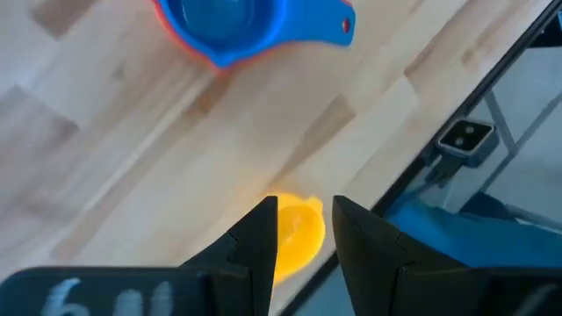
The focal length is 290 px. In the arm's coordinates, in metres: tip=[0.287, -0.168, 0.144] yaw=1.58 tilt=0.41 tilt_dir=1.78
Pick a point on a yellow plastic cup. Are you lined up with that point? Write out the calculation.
Yellow plastic cup: at (301, 226)
Going straight down, the gripper lands at: (224, 138)
Offset right in the picture ~ 0.065 m
Offset up in the picture ~ -0.087 m
Picture right, in the arm's axes = (cos(yaw), sin(yaw)) = (cos(1.58), sin(1.58)) = (-0.009, 1.000)
Picture up, in the arm's axes = (-sin(yaw), cos(yaw)) = (-1.000, -0.009)
Move = offset right * picture right + offset up * picture up = 0.065 * (-0.009, 1.000) + (-0.087) * (-1.000, -0.009) = (0.086, 0.066) m
Target = tip + move = (0.287, -0.168) + (0.086, 0.066) = (0.373, -0.102) m
Length of the move = sqrt(0.086**2 + 0.066**2) = 0.108 m
Lined up (within 0.02 m)? 0.108 >= 0.02, so no
